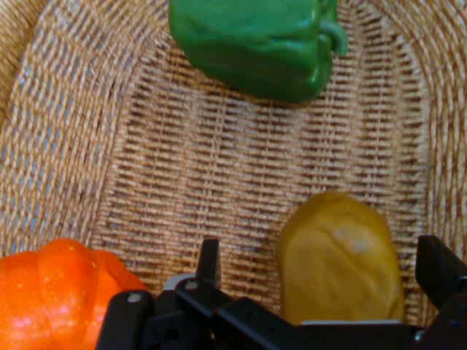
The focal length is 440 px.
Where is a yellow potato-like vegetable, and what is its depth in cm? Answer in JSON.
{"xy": [339, 257], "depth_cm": 17.3}
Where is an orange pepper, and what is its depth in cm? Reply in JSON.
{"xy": [62, 292], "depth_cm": 16.5}
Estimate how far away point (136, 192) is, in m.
0.251
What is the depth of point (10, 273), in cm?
17.0
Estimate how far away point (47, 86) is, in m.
0.233
